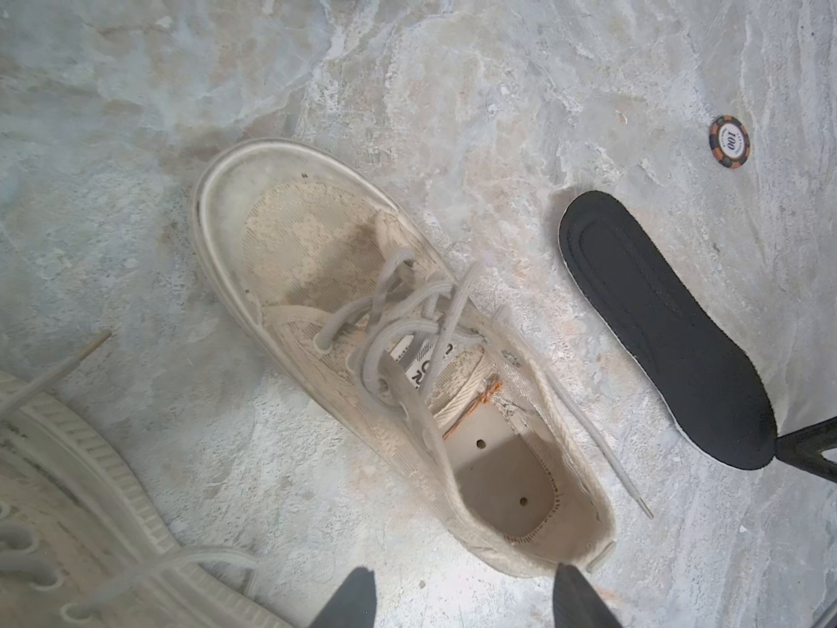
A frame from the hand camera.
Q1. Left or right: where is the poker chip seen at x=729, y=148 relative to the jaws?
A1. right

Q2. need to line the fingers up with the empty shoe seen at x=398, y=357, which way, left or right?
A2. left

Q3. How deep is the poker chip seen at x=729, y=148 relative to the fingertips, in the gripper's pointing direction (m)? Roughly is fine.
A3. 0.28

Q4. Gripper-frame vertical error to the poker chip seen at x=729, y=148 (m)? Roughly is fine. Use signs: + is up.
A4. 0.09

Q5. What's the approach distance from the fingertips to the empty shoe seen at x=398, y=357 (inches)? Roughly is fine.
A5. 3

